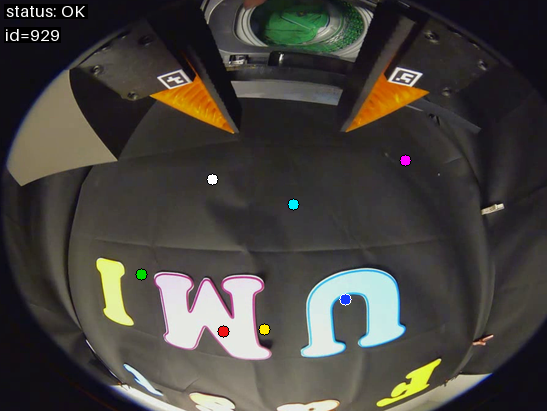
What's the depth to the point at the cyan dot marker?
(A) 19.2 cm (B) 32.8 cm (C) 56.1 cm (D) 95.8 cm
(C) 56.1 cm
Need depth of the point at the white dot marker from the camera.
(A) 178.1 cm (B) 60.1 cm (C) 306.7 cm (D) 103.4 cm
(B) 60.1 cm
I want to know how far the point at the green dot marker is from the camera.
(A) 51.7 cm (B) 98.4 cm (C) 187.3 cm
(A) 51.7 cm
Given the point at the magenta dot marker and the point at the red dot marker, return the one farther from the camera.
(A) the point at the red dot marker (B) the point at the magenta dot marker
(B) the point at the magenta dot marker
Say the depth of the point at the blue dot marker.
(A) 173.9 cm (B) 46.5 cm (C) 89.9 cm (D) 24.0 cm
(B) 46.5 cm
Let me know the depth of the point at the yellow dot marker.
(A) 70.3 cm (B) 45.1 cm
(B) 45.1 cm
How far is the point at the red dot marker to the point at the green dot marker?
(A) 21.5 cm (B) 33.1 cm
(B) 33.1 cm
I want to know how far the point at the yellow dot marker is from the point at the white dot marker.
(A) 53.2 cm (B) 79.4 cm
(A) 53.2 cm
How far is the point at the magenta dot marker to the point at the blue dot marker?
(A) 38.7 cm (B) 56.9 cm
(B) 56.9 cm
